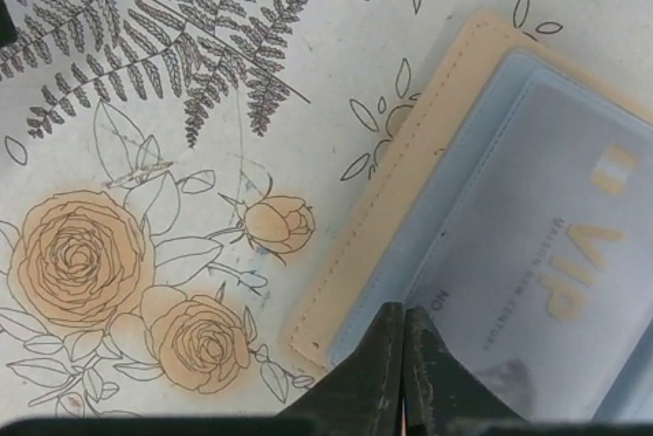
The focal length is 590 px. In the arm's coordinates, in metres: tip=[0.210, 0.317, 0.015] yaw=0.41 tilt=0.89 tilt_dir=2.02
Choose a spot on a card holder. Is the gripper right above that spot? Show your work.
Card holder: at (638, 294)
Spot straight below the gripper: (407, 315)
Gap right in the image ≈ 0.060 m
Gap up in the image ≈ 0.005 m
Image right, in the arm's axes = (cos(yaw), sin(yaw)) = (cos(0.41), sin(0.41)) = (0.917, 0.399)
Image up, in the arm's axes = (-sin(yaw), cos(yaw)) = (-0.399, 0.917)
Move = gap right × image right + gap up × image up = 0.060 × (0.917, 0.399) + 0.005 × (-0.399, 0.917) = (0.053, 0.029) m
Target = tip + move = (0.210, 0.317) + (0.053, 0.029) = (0.263, 0.346) m
Distance to move = √(0.053² + 0.029²) = 0.060 m
Lined up (within 0.02 m)? 0.060 ≥ 0.02, so no
